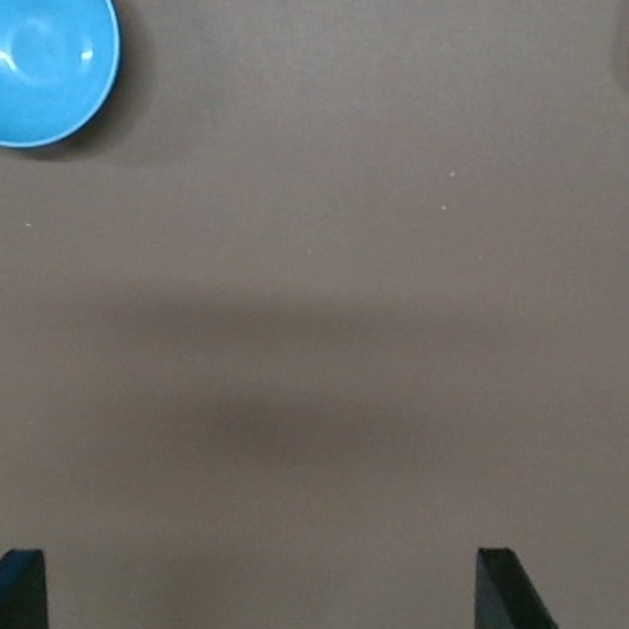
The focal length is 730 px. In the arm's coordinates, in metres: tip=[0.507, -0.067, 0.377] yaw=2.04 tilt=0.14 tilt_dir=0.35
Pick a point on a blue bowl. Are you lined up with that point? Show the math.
Blue bowl: at (12, 27)
Where the gripper would land: (303, 255)
Error right in the image ≈ -0.195 m
Error up in the image ≈ 0.163 m
Image right, in the arm's axes = (cos(yaw), sin(yaw)) = (cos(2.04), sin(2.04)) = (-0.452, 0.892)
Image up, in the arm's axes = (-sin(yaw), cos(yaw)) = (-0.892, -0.452)
Move = error right × image right + error up × image up = -0.195 × (-0.452, 0.892) + 0.163 × (-0.892, -0.452) = (-0.057, -0.248) m
Goal = tip + move = (0.507, -0.067) + (-0.057, -0.248) = (0.450, -0.315) m
Length of the move = √((-0.057)² + (-0.248)²) = 0.254 m
Lined up (within 0.02 m)? 0.254 ≥ 0.02, so no
